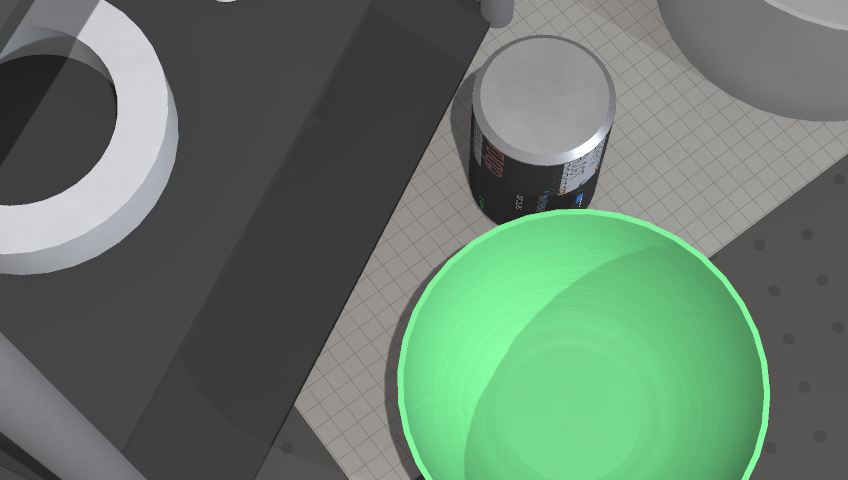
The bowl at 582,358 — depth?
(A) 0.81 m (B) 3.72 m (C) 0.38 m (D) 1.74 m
A
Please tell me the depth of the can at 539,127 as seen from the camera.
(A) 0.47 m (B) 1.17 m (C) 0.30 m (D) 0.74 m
D
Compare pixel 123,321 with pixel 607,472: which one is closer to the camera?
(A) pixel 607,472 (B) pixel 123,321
B
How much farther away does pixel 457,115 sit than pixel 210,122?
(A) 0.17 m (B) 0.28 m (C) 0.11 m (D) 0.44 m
B
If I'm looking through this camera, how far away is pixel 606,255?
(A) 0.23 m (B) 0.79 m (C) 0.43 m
B
